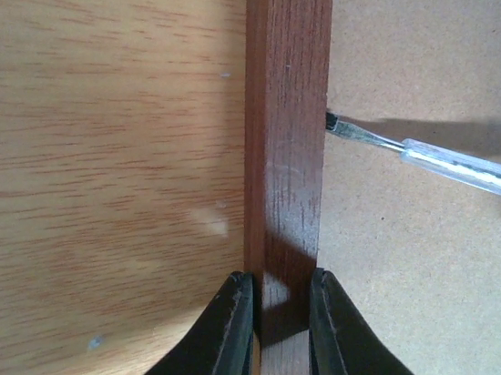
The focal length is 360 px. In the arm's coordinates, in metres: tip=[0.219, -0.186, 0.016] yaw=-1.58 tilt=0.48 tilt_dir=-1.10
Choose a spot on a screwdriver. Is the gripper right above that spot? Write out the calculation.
Screwdriver: at (447, 162)
Spot straight below the gripper: (270, 276)
Error right in the image ≈ 0.053 m
Error up in the image ≈ 0.031 m
Image right, in the arm's axes = (cos(yaw), sin(yaw)) = (cos(-1.58), sin(-1.58)) = (-0.009, -1.000)
Image up, in the arm's axes = (-sin(yaw), cos(yaw)) = (1.000, -0.009)
Move = error right × image right + error up × image up = 0.053 × (-0.009, -1.000) + 0.031 × (1.000, -0.009) = (0.031, -0.053) m
New position = tip + move = (0.219, -0.186) + (0.031, -0.053) = (0.250, -0.239) m
Distance to move = √(0.031² + (-0.053)²) = 0.061 m
Lined up (within 0.02 m)? 0.061 ≥ 0.02, so no
